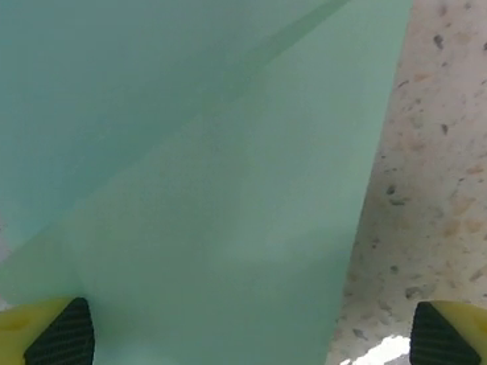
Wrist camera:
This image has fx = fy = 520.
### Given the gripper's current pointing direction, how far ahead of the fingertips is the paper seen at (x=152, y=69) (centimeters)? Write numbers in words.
four centimetres

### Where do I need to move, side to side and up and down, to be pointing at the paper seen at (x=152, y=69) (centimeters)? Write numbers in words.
left: two centimetres and up: three centimetres

